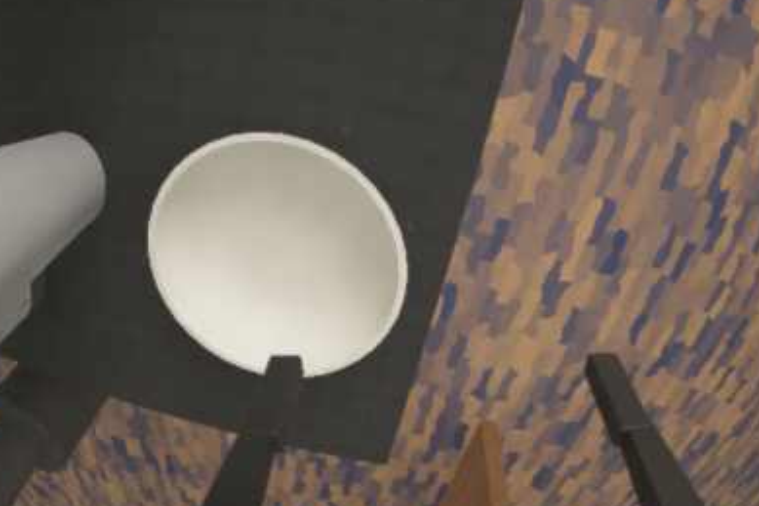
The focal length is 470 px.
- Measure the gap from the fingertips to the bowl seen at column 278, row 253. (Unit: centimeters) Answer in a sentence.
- The gap from the gripper tips to the bowl seen at column 278, row 253 is around 10.9 centimeters.
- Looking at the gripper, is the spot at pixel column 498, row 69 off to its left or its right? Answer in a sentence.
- The lateral correction needed for the spot at pixel column 498, row 69 is to the right.
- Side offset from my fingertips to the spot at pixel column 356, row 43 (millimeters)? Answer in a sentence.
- The off-center distance of the spot at pixel column 356, row 43 from the gripper centerline is 35 millimeters left.
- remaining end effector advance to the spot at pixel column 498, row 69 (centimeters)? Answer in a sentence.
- To be level with the spot at pixel column 498, row 69, the gripper must still advance 8.5 centimeters.
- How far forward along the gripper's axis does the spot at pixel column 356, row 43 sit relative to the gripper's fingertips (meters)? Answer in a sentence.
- Only counting the approach direction, the spot at pixel column 356, row 43 is forward of the fingertip plane by 0.086 meters.
